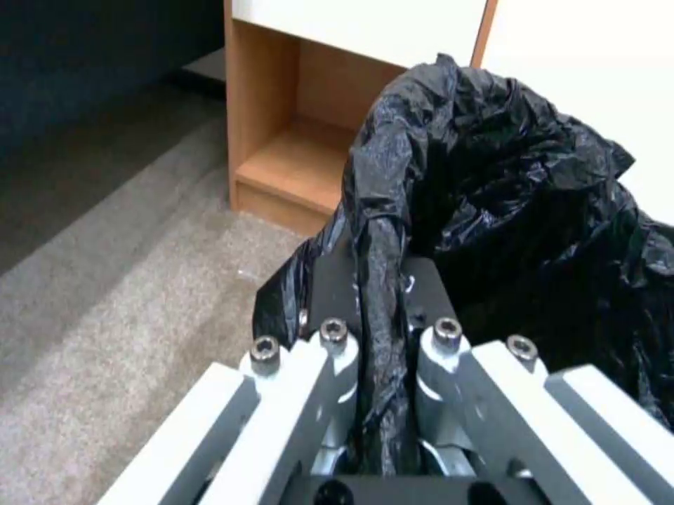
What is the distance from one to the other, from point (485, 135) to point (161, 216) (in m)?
0.635

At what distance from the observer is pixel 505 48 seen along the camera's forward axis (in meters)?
0.459

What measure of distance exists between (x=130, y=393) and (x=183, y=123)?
2.080 feet

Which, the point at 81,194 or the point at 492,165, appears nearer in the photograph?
the point at 492,165

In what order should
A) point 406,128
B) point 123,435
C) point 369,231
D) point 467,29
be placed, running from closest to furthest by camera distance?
point 369,231 → point 406,128 → point 123,435 → point 467,29

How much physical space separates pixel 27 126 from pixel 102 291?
0.205 meters

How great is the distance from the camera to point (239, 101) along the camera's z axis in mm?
615

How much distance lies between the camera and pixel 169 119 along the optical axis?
905mm

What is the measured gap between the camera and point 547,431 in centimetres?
6.1

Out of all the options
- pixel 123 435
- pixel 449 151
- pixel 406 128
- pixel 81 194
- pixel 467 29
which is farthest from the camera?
pixel 81 194

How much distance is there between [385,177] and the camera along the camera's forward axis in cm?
11.6

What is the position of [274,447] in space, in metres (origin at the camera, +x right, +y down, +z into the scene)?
(-0.011, 0.027, 0.063)

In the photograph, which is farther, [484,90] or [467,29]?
[467,29]

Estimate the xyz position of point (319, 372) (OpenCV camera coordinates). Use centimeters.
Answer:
(-0.4, 2.0, 7.8)

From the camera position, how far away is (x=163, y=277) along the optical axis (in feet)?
1.821

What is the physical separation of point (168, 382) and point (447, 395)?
445 mm

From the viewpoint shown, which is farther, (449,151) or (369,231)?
(449,151)

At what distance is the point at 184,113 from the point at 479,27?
2.575ft

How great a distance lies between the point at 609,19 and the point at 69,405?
761 millimetres

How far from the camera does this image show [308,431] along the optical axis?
7.3cm

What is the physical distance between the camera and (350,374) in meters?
0.087

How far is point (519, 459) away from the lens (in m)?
0.066

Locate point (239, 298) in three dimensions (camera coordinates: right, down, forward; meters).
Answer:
(-0.155, 0.057, 0.551)
